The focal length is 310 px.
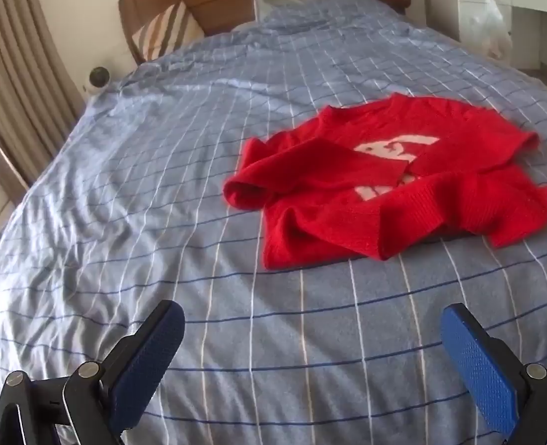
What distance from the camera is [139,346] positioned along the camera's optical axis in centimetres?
8.5

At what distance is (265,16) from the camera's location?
1.355 m

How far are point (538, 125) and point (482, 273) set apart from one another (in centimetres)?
36.2

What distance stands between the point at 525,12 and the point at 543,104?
2.257 m

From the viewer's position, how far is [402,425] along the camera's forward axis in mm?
198

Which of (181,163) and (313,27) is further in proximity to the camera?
(313,27)

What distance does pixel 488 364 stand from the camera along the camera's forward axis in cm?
6.5

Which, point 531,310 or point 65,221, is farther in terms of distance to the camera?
point 65,221

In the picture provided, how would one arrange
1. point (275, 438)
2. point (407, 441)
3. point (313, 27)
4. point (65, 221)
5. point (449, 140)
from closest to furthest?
point (407, 441) < point (275, 438) < point (449, 140) < point (65, 221) < point (313, 27)

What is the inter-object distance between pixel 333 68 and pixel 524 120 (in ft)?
1.659

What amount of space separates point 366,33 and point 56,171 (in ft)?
3.900

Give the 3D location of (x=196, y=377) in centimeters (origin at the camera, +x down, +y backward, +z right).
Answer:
(14.5, -25.9, -7.7)

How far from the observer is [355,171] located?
379 millimetres

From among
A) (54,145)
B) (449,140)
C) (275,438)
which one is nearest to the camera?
(275,438)

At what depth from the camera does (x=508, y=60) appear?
1263 millimetres

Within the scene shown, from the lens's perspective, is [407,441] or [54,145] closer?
[407,441]

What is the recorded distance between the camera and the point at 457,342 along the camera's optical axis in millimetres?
89

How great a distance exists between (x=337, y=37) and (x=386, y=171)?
0.909m

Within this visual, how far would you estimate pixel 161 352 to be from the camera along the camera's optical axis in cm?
9.5

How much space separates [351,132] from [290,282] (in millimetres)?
289

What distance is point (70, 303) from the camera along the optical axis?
363mm

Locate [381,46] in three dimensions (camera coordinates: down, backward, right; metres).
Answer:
(-0.572, -0.830, 0.334)

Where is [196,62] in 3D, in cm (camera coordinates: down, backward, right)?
(-68.4, -117.2, -34.9)
